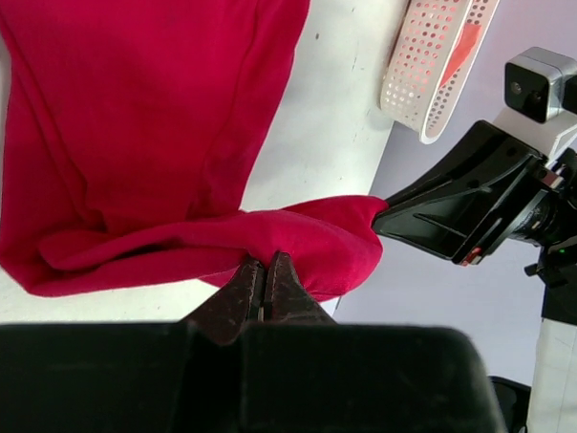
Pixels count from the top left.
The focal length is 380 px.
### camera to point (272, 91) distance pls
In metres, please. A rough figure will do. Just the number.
0.31

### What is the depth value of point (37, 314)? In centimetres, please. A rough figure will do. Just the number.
23

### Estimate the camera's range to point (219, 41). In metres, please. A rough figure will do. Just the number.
0.25

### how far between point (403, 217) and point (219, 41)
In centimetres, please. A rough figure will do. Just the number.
18

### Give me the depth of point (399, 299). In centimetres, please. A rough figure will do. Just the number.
87

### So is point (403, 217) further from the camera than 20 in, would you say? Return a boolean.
false

